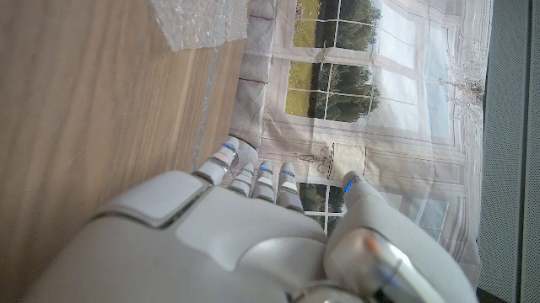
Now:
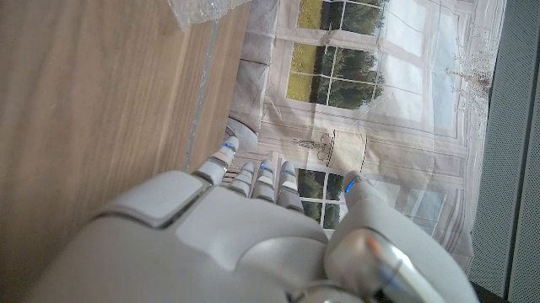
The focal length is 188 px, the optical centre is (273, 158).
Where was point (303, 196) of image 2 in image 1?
[305, 210]
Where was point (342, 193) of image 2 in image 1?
[343, 203]
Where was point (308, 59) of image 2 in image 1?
[304, 76]
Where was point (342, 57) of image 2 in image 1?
[338, 73]
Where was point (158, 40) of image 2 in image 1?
[163, 80]
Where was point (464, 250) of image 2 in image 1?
[471, 258]
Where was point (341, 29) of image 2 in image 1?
[335, 46]
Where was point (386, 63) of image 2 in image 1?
[380, 77]
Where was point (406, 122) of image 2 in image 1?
[403, 132]
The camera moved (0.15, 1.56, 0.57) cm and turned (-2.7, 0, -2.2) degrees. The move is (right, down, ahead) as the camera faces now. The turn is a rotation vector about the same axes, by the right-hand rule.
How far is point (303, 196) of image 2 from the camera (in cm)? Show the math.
In image 1: (305, 210)
Lens distortion: small
Corrected for the turn = (305, 210) rotated by (2.7, 0, 2.2) degrees = (303, 202)
Disparity in y = 202 - 196 = 6 px, too small to triangulate
Depth ~ 58.2 cm
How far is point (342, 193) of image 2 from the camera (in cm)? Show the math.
In image 1: (343, 203)
Lens distortion: small
Corrected for the turn = (343, 203) rotated by (2.7, 0, 2.2) degrees = (341, 196)
Disparity in y = 196 - 193 = 3 px, too small to triangulate
Depth ~ 60.8 cm
